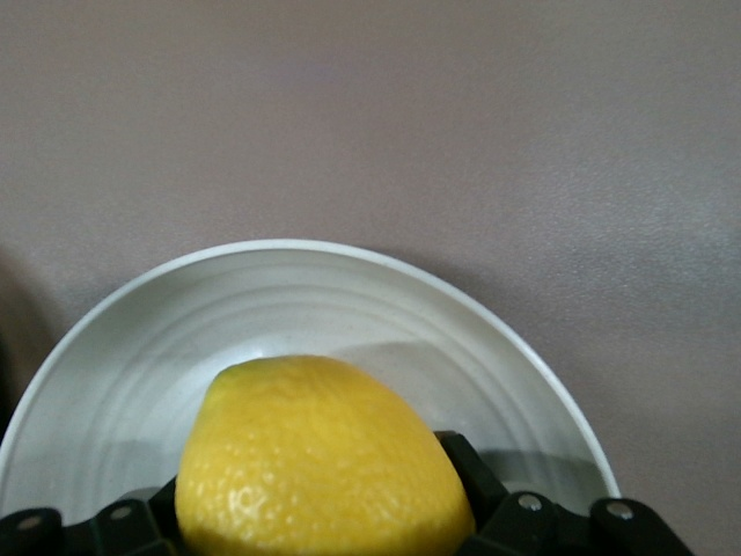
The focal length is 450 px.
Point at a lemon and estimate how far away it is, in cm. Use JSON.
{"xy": [327, 458], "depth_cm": 10.1}
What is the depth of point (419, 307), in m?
0.137
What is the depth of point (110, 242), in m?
0.172
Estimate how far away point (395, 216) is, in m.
0.155
